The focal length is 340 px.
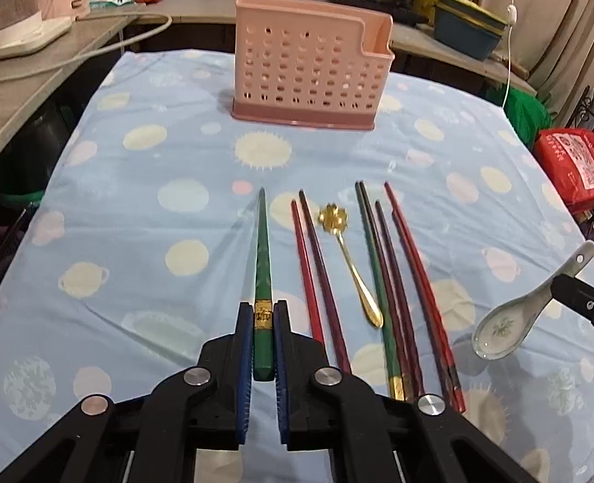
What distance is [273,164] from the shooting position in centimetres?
34.3

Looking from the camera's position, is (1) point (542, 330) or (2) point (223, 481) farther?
(1) point (542, 330)

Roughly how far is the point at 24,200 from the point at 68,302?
1.300 ft

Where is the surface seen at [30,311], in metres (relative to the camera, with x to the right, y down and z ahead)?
(-0.208, 0.060, 0.200)

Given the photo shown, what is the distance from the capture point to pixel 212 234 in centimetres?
27.6

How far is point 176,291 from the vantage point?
23.8cm

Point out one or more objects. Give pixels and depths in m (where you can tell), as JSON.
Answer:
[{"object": "table", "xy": [164, 198], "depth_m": 0.292}, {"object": "pink perforated utensil holder", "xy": [309, 70], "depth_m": 0.339}, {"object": "gold spoon", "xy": [350, 263], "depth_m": 0.281}, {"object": "green chopstick", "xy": [262, 263]}, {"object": "red bag", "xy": [579, 162]}, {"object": "back counter", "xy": [212, 6], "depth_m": 0.632}]

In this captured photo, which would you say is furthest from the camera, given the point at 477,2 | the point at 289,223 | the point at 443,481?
the point at 477,2

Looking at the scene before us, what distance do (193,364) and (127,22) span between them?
632 mm

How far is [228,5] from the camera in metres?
0.642

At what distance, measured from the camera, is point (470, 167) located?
0.404m

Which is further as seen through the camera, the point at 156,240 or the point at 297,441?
the point at 156,240

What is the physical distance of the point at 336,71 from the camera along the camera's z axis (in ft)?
1.128

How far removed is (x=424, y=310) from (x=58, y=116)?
0.673 metres

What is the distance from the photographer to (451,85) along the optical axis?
84.3cm

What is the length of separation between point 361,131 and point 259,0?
0.207 m

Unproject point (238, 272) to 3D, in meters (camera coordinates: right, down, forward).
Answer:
(-0.045, 0.024, 0.259)

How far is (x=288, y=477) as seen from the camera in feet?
0.564
